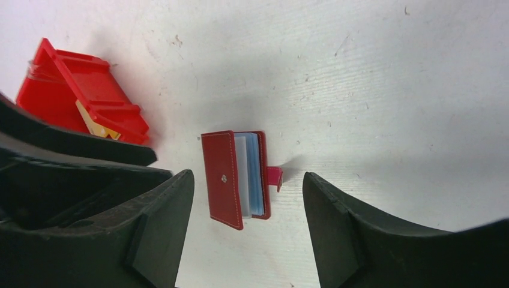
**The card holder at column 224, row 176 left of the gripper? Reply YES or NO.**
YES

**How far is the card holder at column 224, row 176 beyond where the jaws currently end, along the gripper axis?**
The card holder at column 224, row 176 is 2.9 inches ahead.

